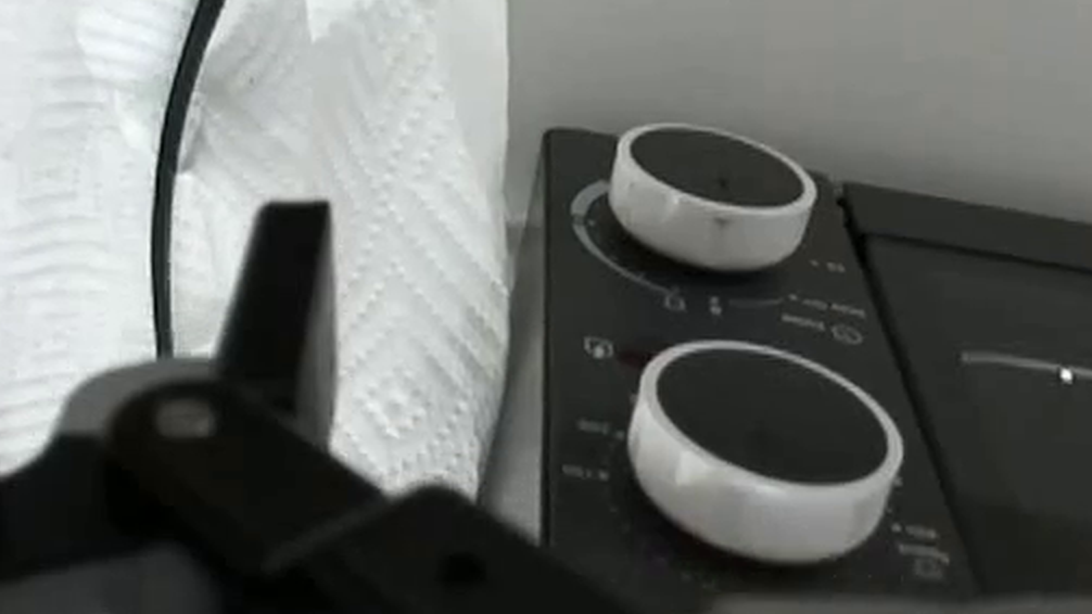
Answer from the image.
the knob near (765,448) how wide
A. 0.073 m
B. 0.021 m
C. 0.039 m
-> C
What depth would a depth sensor at the camera report for the knob near (765,448)?
A. 0.243 m
B. 0.115 m
C. 0.055 m
-> A
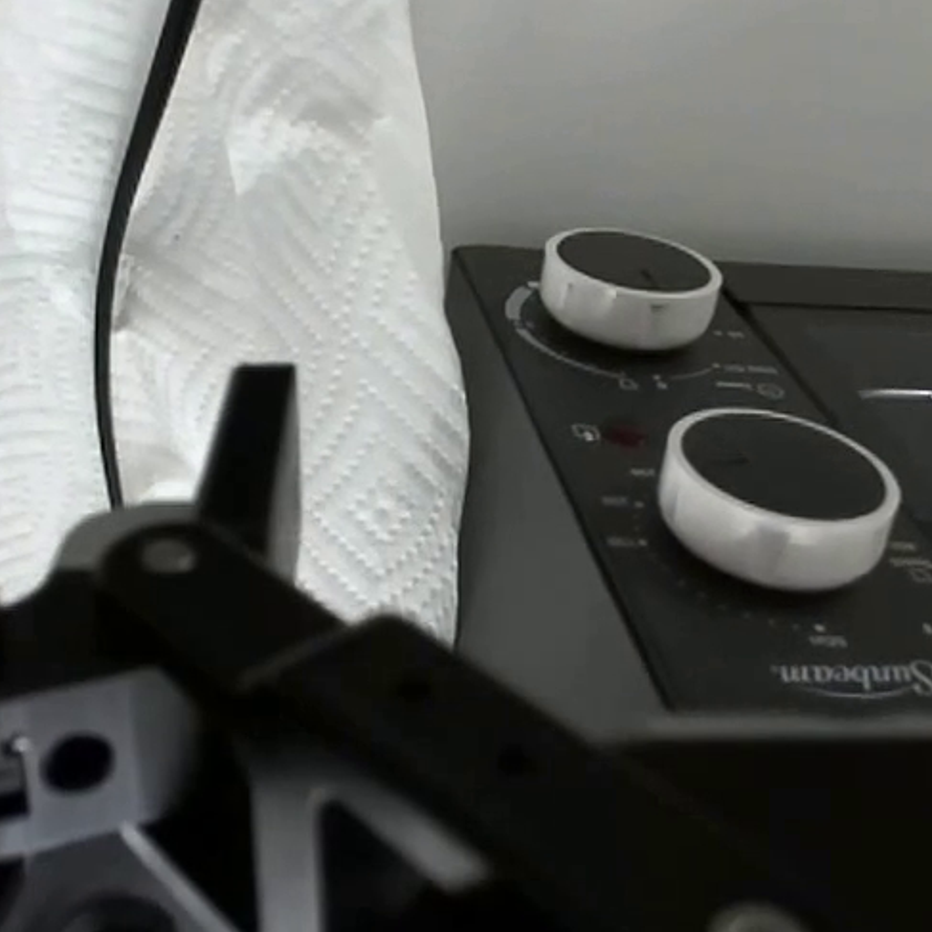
What depth would a depth sensor at the camera report for the knob near (779,498)?
A. 0.496 m
B. 0.248 m
-> B
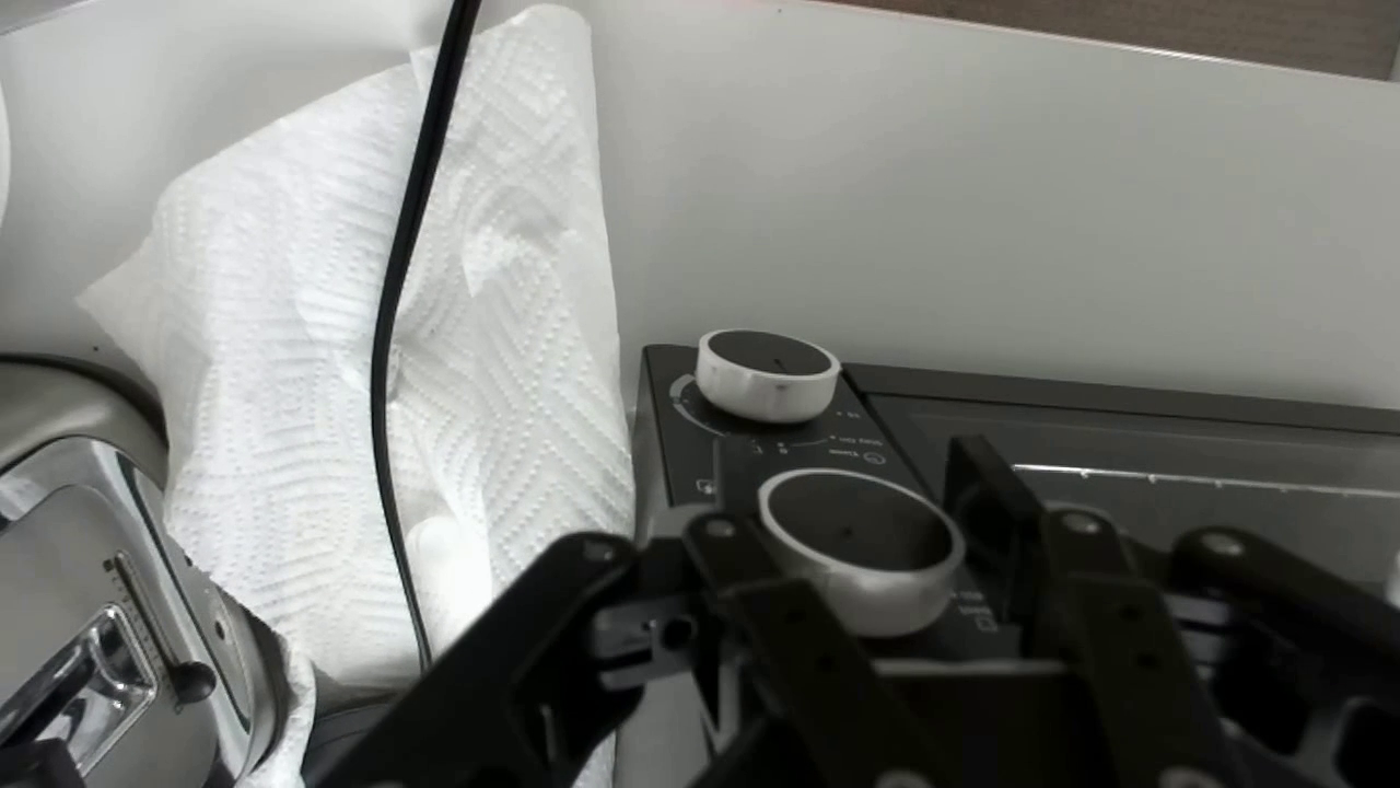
What depth would a depth sensor at the camera report for the knob near (766,373)?
A. 0.400 m
B. 0.221 m
-> B
